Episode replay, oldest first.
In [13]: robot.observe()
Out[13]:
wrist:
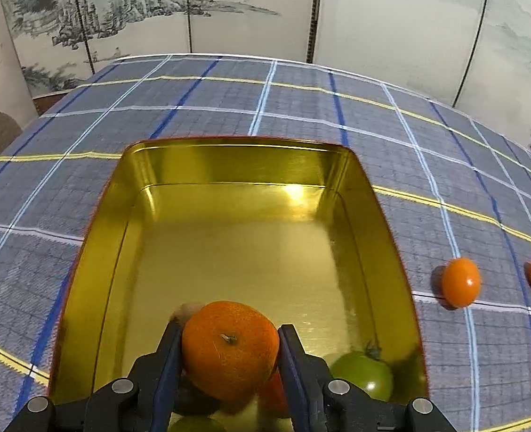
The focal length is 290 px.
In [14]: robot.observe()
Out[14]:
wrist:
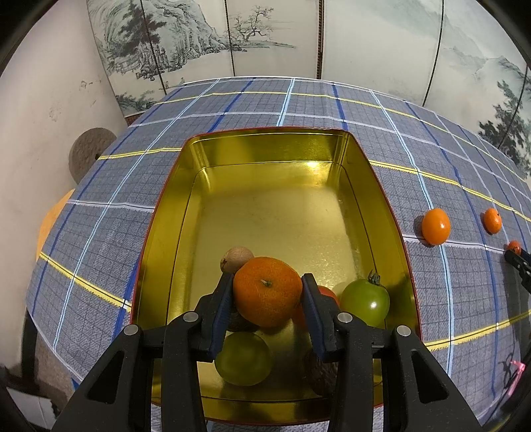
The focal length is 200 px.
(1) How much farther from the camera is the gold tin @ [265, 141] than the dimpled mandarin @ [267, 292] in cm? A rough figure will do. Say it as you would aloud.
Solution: eleven centimetres
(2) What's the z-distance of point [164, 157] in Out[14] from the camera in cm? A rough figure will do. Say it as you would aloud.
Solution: twenty-six centimetres
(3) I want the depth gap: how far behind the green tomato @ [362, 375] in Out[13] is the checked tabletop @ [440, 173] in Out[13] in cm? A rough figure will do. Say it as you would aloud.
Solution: nineteen centimetres
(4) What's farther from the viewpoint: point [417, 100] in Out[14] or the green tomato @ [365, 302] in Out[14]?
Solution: point [417, 100] in Out[14]
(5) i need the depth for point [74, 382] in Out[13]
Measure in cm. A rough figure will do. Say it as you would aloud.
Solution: ten centimetres
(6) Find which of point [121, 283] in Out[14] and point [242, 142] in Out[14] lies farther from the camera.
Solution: point [242, 142] in Out[14]
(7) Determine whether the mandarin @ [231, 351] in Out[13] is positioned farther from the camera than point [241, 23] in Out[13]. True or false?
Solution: false
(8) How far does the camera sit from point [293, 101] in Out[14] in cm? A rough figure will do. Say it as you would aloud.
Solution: thirty-four centimetres
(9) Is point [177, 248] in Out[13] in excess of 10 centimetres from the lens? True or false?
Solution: true
